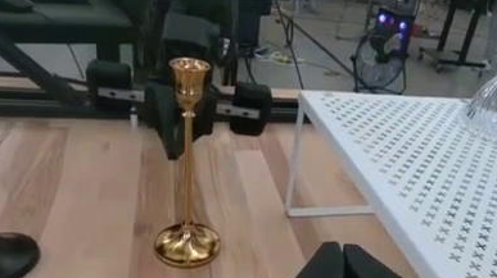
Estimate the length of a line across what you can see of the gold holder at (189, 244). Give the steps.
Real span: about 19.6 cm
Edges: (187, 58), (187, 267)
Span in the image = 267 - 58 = 209 px
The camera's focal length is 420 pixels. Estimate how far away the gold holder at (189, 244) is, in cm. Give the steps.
Depth = focal length * real span / span in the image = 420 * 19.6 / 209 = 39.4 cm
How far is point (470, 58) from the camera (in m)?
4.492
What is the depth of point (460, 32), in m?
4.375
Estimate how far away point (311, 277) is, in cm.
8.1
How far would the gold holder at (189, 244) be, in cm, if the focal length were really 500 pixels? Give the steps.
Depth = focal length * real span / span in the image = 500 * 19.6 / 209 = 46.9 cm
